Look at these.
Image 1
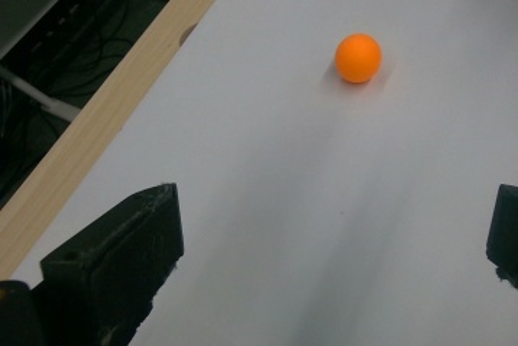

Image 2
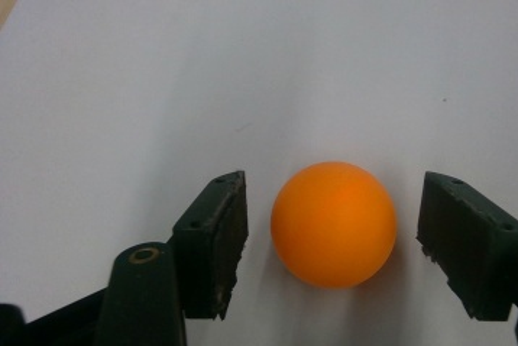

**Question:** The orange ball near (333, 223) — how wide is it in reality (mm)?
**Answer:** My estimate is 40 mm.

